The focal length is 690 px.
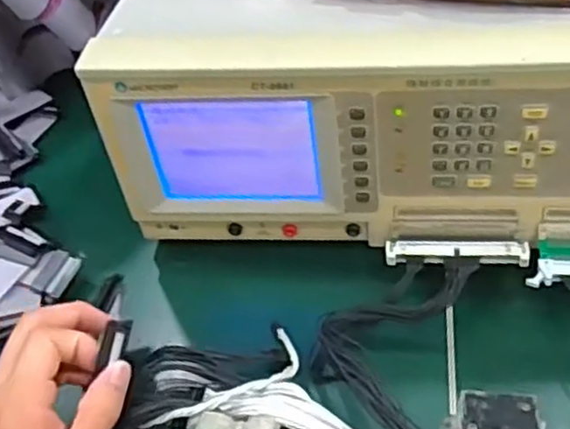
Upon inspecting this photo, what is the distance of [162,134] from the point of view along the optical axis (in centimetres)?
48.8

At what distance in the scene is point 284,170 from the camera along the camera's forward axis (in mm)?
502

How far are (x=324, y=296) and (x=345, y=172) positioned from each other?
10.5 centimetres

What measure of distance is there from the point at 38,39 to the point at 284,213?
40.5 cm

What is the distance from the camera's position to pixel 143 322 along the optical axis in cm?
53.9

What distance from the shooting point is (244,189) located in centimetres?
52.1

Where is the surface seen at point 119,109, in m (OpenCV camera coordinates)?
(-0.111, -0.070, 0.465)

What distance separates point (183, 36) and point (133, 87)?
5.0 cm

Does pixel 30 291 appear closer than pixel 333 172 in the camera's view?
No

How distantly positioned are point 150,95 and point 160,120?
0.03 m

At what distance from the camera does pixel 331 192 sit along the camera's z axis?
0.50 meters

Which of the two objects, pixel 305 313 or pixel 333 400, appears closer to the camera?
pixel 333 400

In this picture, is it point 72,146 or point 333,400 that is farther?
point 72,146

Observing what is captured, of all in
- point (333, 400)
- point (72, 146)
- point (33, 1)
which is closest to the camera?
point (333, 400)

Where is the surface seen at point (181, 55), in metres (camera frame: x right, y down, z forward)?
(-0.068, -0.104, 0.450)

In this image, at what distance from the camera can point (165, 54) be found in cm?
45.1

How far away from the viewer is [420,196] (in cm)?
49.3

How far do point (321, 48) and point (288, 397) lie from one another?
8.59 inches

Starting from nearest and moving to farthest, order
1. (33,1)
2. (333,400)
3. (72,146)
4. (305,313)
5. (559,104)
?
(559,104) → (333,400) → (305,313) → (33,1) → (72,146)

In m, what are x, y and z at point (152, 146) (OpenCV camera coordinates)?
(-0.094, -0.049, 0.494)

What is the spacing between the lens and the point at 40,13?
0.61 metres

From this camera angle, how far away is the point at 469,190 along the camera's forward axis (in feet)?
1.59

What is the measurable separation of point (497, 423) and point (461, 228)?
183 millimetres
